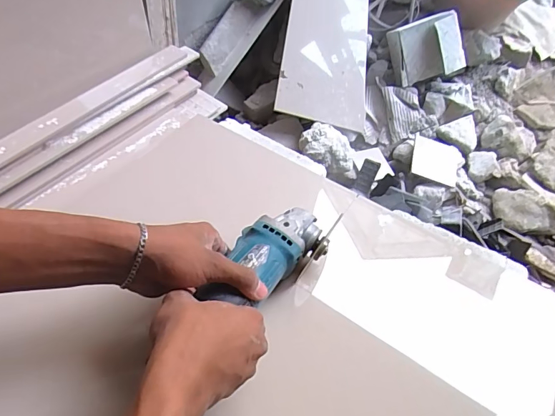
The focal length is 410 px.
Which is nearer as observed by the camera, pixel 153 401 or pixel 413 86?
pixel 153 401

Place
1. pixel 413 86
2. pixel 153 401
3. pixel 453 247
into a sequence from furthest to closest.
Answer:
pixel 413 86 > pixel 453 247 > pixel 153 401

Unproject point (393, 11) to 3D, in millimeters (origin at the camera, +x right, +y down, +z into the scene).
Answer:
(262, -443, 922)

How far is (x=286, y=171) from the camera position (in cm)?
64.3

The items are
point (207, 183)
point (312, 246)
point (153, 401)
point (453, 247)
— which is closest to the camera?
point (153, 401)

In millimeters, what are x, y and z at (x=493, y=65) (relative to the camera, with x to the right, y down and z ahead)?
(492, -326, 934)

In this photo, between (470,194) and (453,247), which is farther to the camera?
(470,194)

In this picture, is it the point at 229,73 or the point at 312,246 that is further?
the point at 229,73

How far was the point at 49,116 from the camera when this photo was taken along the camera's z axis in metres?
0.605

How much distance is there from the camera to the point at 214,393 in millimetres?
313

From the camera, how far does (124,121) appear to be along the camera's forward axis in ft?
2.238

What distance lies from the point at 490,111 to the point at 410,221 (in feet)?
1.564

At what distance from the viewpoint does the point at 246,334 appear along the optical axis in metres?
0.349

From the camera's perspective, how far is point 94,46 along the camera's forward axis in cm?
126.7

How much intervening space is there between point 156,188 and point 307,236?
0.308 m

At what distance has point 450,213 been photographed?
74.5 centimetres

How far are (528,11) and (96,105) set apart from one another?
100.1 cm

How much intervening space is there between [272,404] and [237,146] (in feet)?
1.260

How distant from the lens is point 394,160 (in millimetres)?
877

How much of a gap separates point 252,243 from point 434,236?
0.282m

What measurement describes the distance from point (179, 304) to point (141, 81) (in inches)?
18.97

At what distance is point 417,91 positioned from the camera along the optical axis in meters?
0.878

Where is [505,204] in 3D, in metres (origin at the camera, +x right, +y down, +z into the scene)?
(0.448, -0.006, 0.805)
